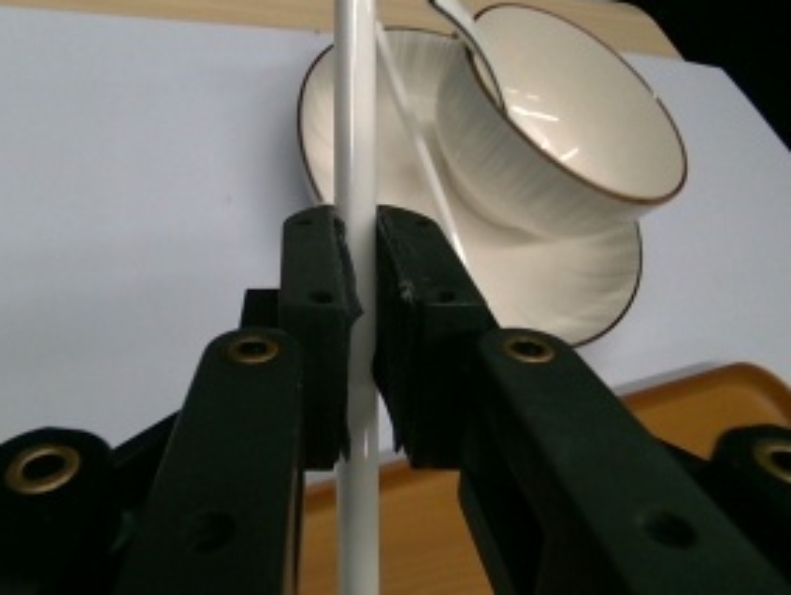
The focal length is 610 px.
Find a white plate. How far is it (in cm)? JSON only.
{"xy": [556, 282], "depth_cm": 29.0}
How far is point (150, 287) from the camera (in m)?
0.223
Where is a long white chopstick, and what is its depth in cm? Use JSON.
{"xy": [357, 472], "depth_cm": 9.3}
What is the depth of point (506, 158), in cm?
24.2
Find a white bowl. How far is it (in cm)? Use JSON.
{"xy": [612, 155], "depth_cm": 29.1}
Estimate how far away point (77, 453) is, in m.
0.059
